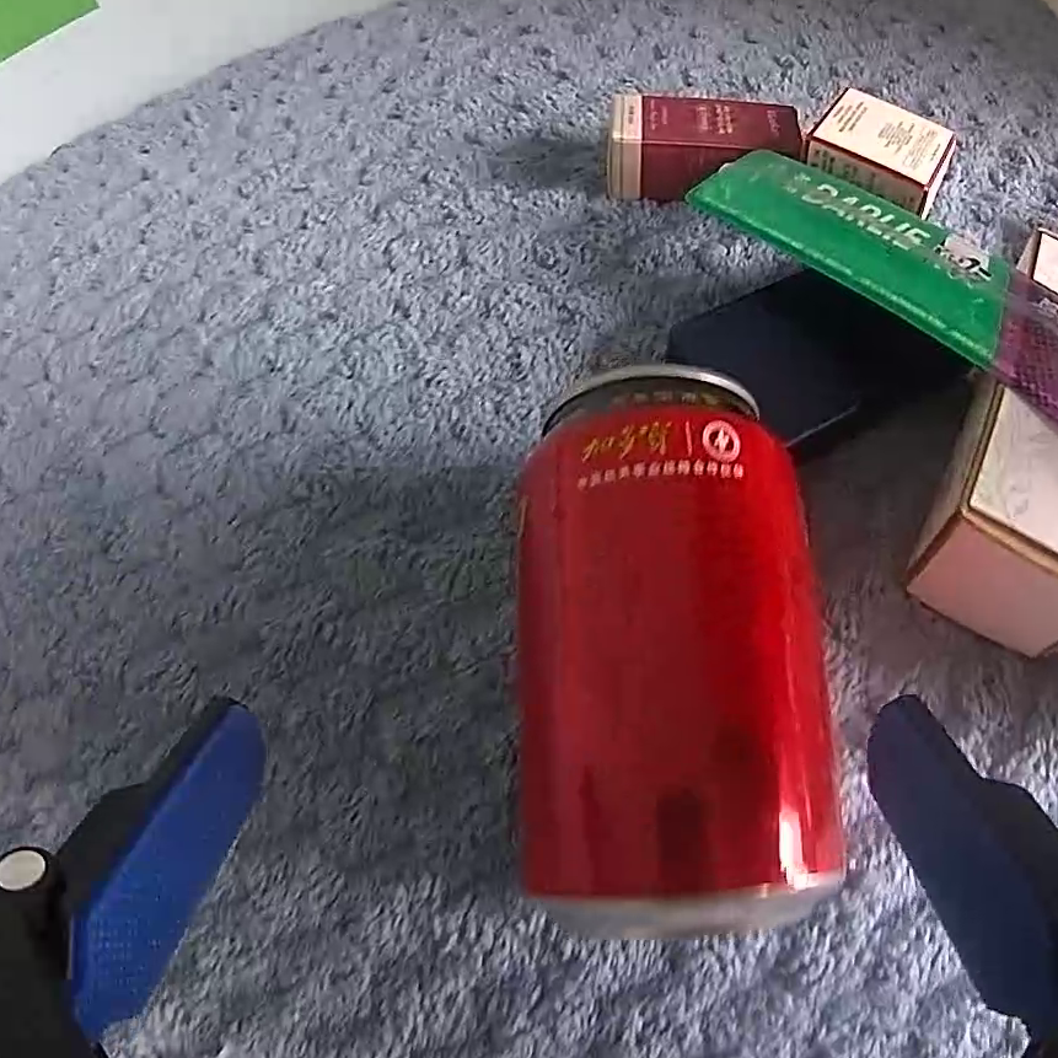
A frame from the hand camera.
Question: How far away from the viewer does the red drink can sit in m? Roughly is fine.
Answer: Around 0.13m.

Question: Tell me the width of the red drink can in the real world. (Unit: m) Roughly is fine.
Answer: About 0.06m.

